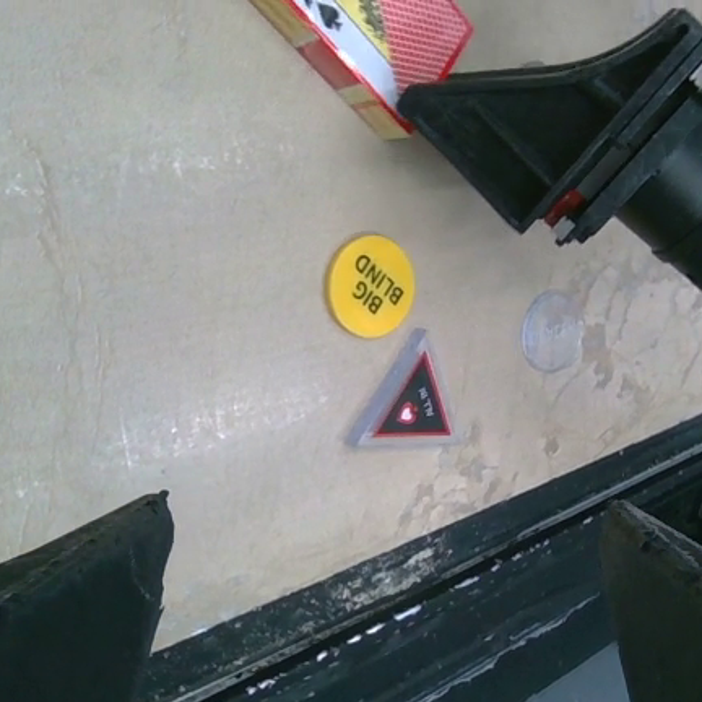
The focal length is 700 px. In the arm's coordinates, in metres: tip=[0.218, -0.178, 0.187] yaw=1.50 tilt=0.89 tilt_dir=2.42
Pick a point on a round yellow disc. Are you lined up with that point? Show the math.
Round yellow disc: at (371, 285)
Going straight down, the gripper lands at: (137, 391)
Offset right in the picture ≈ 0.112 m
Offset up in the picture ≈ 0.043 m
Picture right, in the arm's axes = (cos(yaw), sin(yaw)) = (cos(1.50), sin(1.50)) = (0.071, 0.997)
Picture up, in the arm's axes = (-sin(yaw), cos(yaw)) = (-0.997, 0.071)
Move = offset right × picture right + offset up × picture up = 0.112 × (0.071, 0.997) + 0.043 × (-0.997, 0.071) = (-0.035, 0.115) m
Goal = tip + move = (0.218, -0.178) + (-0.035, 0.115) = (0.183, -0.063) m
Length of the move = √((-0.035)² + 0.115²) = 0.120 m
Lined up (within 0.02 m)? 0.120 ≥ 0.02, so no
